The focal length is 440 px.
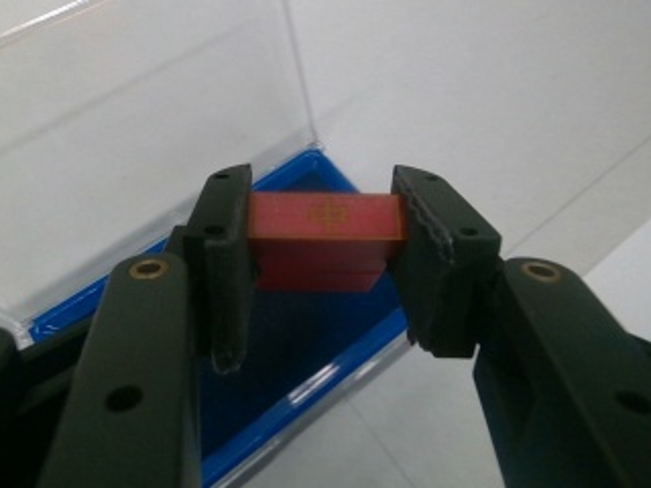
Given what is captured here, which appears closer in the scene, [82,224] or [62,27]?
[82,224]

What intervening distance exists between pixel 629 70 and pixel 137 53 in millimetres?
262

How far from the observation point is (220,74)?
22.7 centimetres

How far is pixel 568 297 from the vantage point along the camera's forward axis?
2.94 inches

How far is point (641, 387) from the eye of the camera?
58 millimetres

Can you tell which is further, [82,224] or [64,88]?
[64,88]

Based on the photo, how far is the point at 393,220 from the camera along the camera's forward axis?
99 millimetres

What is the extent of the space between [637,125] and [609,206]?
0.054 metres

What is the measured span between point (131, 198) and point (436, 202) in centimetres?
14.9

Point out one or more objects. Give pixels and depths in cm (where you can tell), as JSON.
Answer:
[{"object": "small red block", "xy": [324, 238]}, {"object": "small case", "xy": [308, 367], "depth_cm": 15.3}]

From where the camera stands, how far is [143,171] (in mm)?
199

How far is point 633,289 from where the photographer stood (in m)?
0.190

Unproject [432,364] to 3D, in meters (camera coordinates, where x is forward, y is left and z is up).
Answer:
(0.171, -0.040, -0.046)

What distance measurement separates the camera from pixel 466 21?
0.255m

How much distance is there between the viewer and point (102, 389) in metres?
0.052

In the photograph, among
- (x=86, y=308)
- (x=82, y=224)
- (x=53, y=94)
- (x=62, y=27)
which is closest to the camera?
(x=86, y=308)

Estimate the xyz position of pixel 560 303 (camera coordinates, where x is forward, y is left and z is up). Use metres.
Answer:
(0.073, -0.037, -0.010)

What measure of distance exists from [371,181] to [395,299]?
0.063 meters
